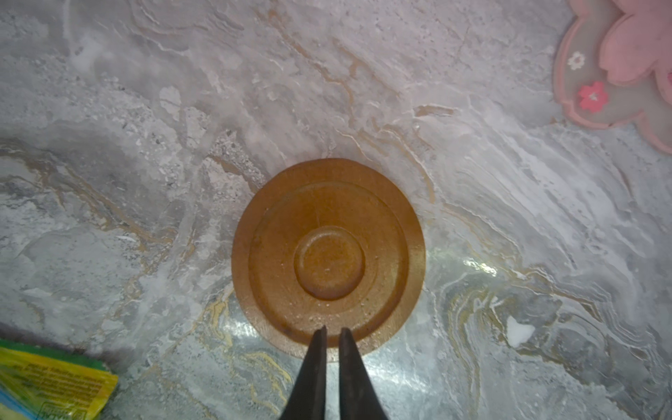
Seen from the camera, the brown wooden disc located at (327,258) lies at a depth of 13.6 cm.
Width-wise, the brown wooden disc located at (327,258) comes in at 10.8 cm.
